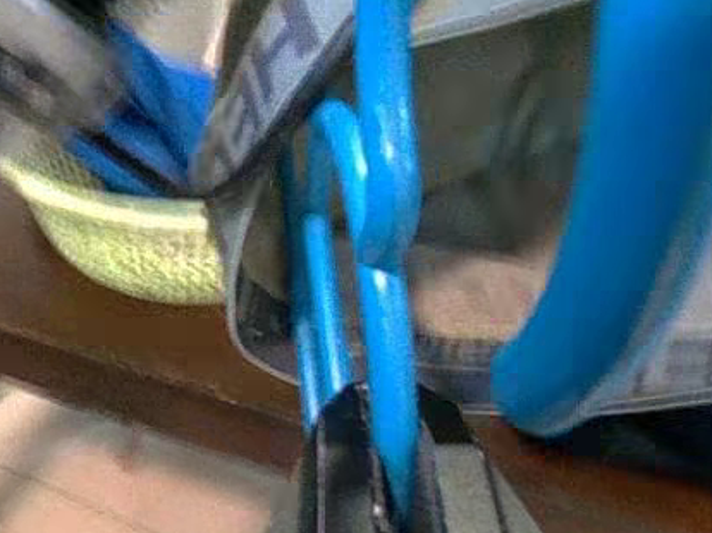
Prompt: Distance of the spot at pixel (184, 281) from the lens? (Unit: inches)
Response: It's 18.9 in away.

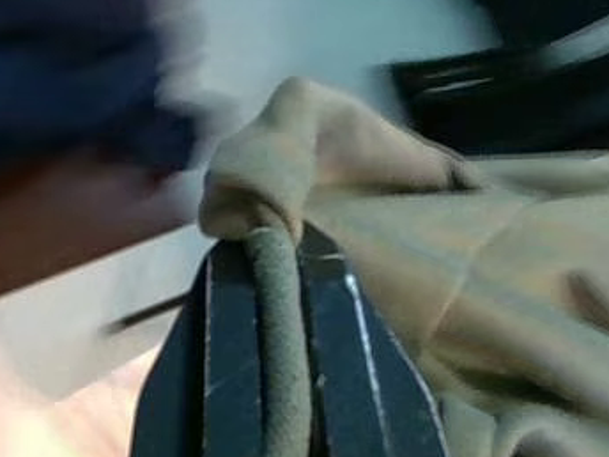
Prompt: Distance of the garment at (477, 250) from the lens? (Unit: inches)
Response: It's 5.3 in away.

